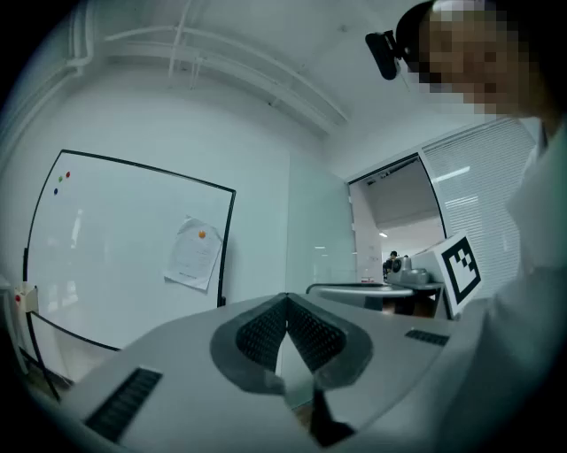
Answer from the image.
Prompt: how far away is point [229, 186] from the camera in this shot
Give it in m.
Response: 1.01

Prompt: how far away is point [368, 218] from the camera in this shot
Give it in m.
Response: 2.54

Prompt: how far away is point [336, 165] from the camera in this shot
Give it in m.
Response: 1.71

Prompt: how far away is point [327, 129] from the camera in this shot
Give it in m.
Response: 1.79

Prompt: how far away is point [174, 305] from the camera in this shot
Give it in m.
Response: 0.44

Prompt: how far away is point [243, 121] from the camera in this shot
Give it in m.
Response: 1.22

